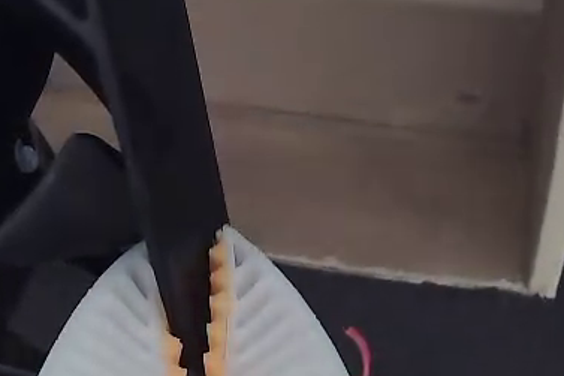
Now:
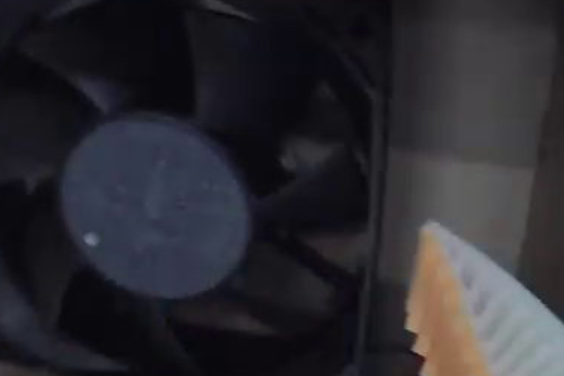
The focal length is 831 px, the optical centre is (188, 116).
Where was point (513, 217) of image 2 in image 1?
out of view
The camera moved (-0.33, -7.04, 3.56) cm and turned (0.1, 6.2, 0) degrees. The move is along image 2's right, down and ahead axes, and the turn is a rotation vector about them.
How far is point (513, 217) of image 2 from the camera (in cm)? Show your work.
Match in image 1: out of view, so can't triangulate
Estimated depth ≈ 18.0 cm
